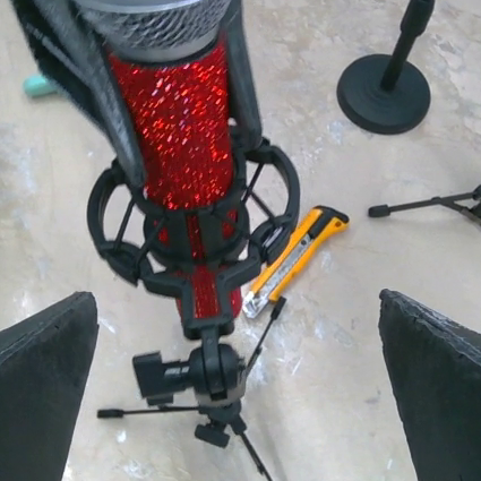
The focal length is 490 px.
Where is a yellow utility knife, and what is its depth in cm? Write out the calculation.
Pixel: (324, 223)
Edge pixels: (242, 310), (336, 210)
Span in the image = sqrt((336 - 242)^2 + (310 - 210)^2) = 137 px
Actual span ≈ 13.9 cm
Depth = focal length * actual span / span in the image = 490 * 13.9 / 137 = 49.7 cm
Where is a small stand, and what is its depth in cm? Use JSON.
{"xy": [384, 93], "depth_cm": 57.1}
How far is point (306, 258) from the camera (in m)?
0.49
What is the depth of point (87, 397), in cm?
44.5
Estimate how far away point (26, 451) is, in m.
0.10
